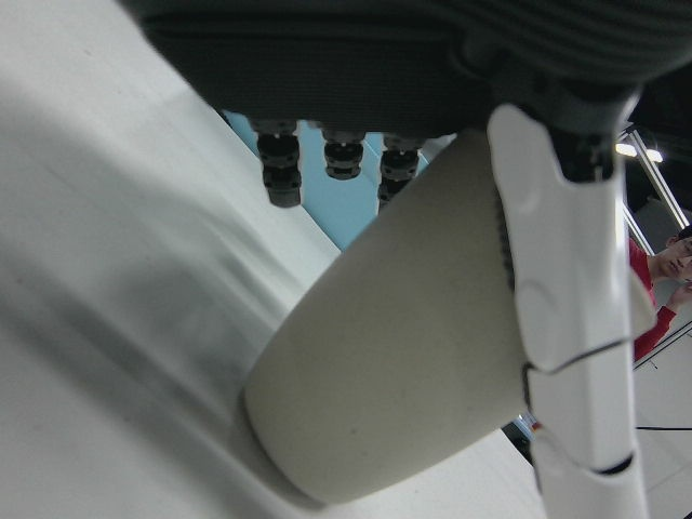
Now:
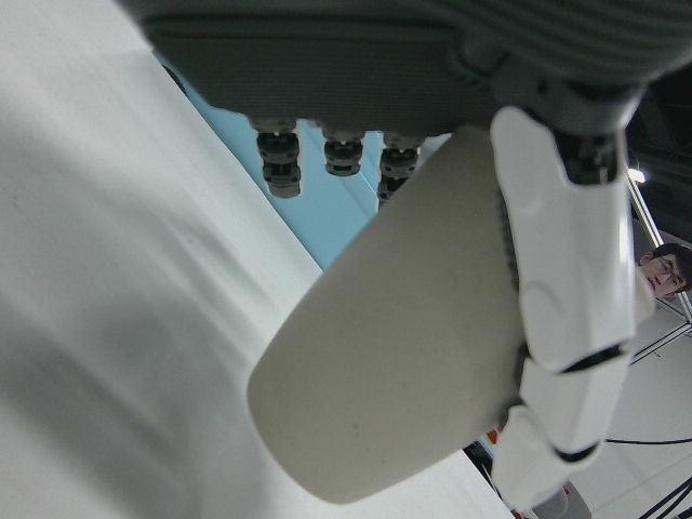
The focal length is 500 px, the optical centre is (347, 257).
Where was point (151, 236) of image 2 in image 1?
[241, 273]
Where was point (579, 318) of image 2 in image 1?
moved
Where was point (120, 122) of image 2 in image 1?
[192, 165]
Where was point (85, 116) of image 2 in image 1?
[168, 164]
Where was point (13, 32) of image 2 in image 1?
[100, 94]
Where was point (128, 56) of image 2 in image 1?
[181, 97]
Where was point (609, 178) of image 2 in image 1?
on the gripper
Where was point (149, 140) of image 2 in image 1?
[216, 178]
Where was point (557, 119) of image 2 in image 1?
on the gripper
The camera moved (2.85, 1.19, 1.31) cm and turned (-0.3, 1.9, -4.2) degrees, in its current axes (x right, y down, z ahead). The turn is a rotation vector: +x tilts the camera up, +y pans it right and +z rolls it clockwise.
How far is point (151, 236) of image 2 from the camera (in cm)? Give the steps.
Match in image 1: (241, 273)
Lens distortion: small
With the camera's turn undone = (241, 273) rotated by (0.3, -1.9, 4.2) degrees = (223, 262)
Parallax in x = 223 - 151 = 72 px
Pixels from centre = 223 - 347 = -124 px
Depth = (focal length × move right - pixels from centre × move ahead) / parallax = (500 × 2.85 - (-124) × 1.31) / 72 = (1425 - (-162.44)) / 72 = 1587.44 / 72 = 22.0 cm
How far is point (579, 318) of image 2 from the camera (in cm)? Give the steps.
Match in image 1: it moved, so can't triangulate
Estimated depth ≈ 7.6 cm
